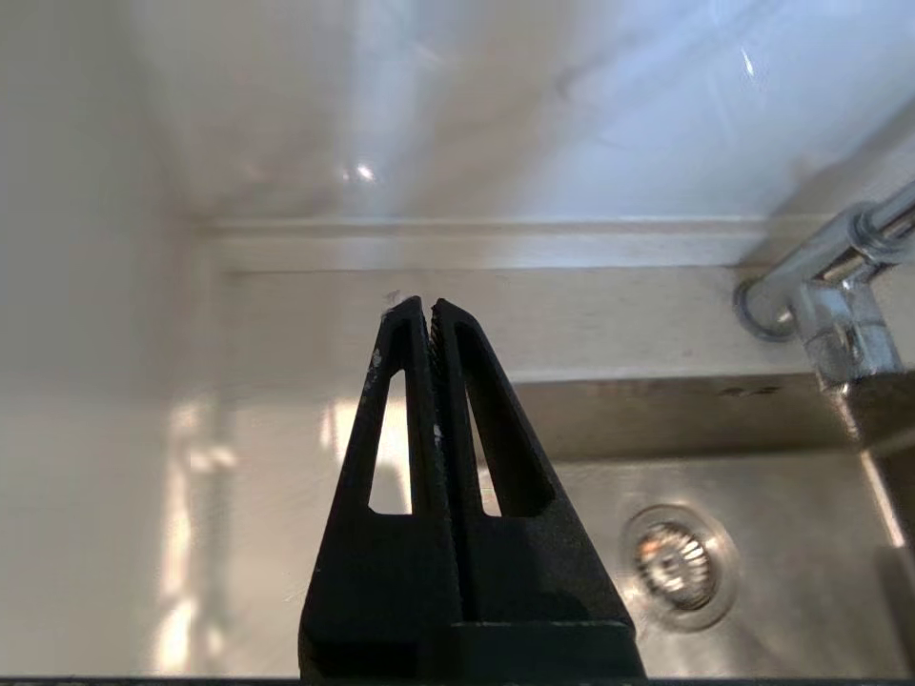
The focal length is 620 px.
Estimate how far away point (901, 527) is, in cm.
63.6
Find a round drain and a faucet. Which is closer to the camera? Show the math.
Round drain: at (681, 558), depth ≈ 62.4 cm
Faucet: at (807, 301), depth ≈ 43.9 cm
Compare the depths: 43.9 < 62.4
Closer to the camera: faucet
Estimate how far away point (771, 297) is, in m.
0.47
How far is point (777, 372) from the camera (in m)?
0.50
